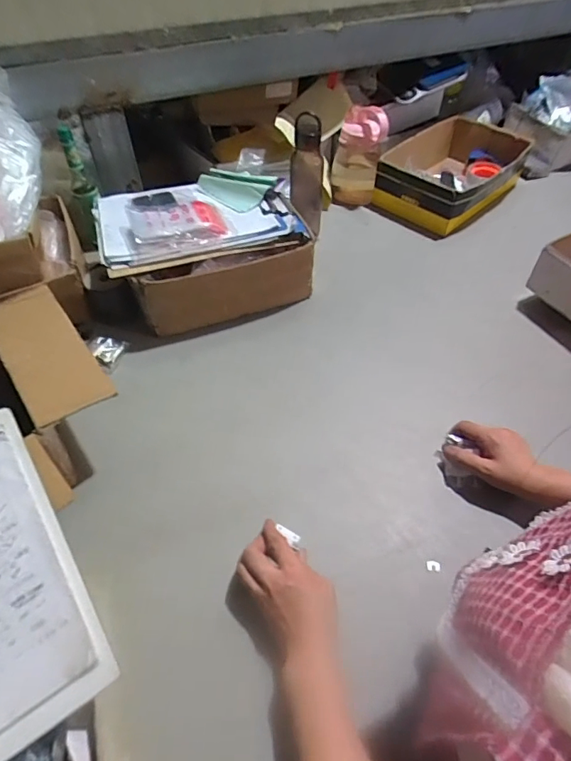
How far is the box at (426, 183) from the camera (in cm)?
111.7
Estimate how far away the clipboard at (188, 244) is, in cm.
80.7
